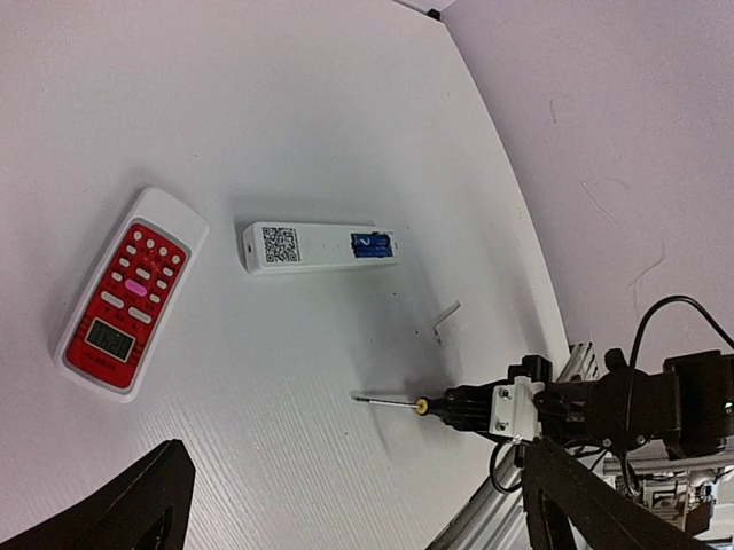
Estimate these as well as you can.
If the camera pans steadily, which direction, left or right, keeps the red-faced remote in view the longest?
Left
Pushing it away from the image centre, which direction does the red-faced remote go: right or left?
Left
